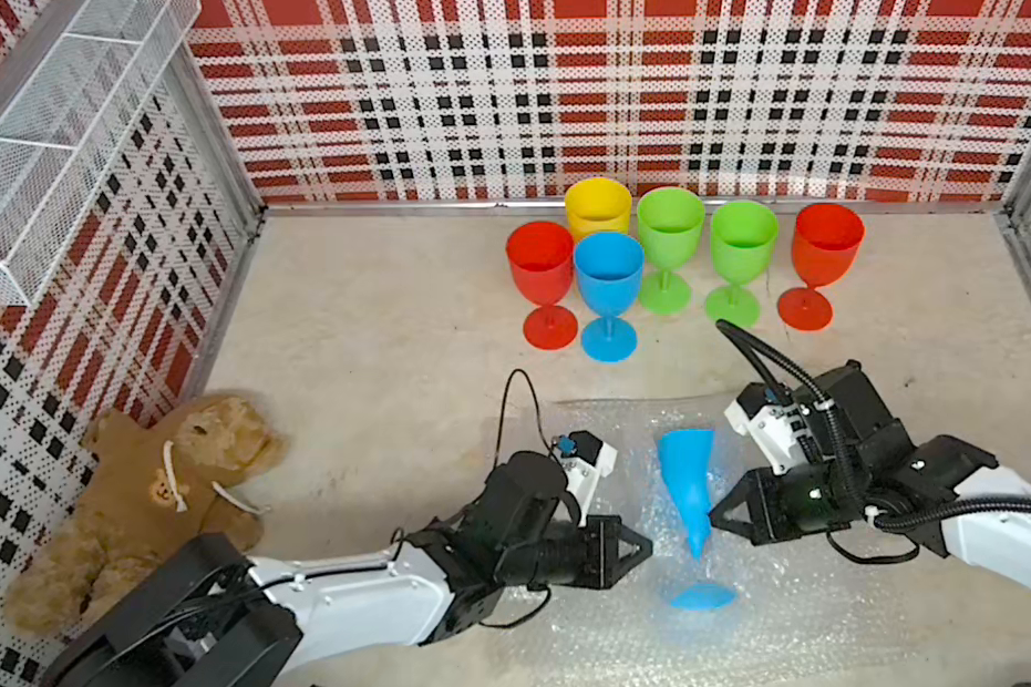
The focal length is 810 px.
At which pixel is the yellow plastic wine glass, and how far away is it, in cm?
(607, 203), 106.0 cm
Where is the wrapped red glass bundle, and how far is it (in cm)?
(540, 255), 96.3 cm
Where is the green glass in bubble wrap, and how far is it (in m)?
(672, 214), 1.025 m
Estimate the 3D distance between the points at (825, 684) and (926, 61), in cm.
78.6
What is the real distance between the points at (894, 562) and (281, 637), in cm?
48.4
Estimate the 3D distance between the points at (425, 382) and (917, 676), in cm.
64.8
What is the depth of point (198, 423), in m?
0.895
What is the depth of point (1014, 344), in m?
1.082
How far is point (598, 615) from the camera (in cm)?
81.6
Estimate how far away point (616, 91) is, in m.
1.141
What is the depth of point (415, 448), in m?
0.988
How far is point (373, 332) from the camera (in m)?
1.078
